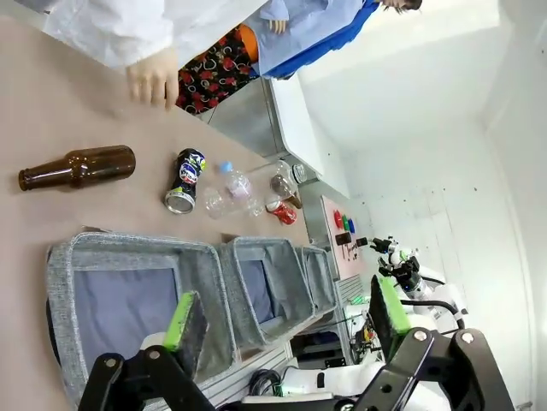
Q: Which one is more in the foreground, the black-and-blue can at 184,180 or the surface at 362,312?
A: The black-and-blue can at 184,180
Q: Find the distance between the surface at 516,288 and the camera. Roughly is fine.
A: 2.6 m
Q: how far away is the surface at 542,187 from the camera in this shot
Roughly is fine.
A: 2.2 m
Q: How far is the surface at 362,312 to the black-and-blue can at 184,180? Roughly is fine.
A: 1.8 m
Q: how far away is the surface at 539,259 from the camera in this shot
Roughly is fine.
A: 2.3 m
